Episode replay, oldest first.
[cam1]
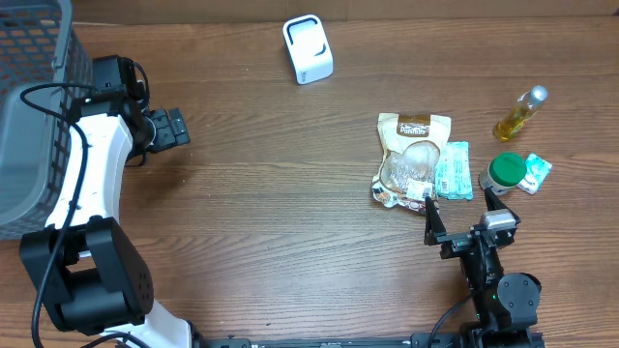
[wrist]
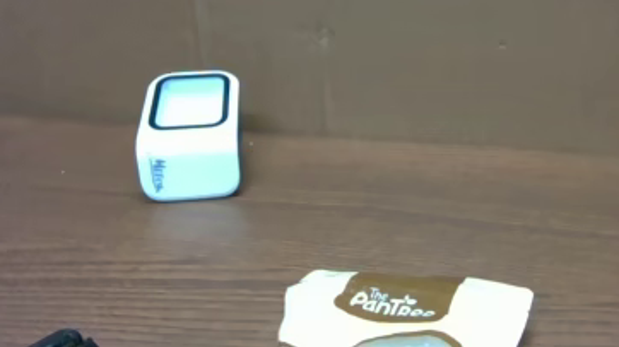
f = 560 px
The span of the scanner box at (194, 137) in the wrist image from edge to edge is 9.2 cm.
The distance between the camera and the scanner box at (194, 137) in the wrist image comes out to 49.8 cm.
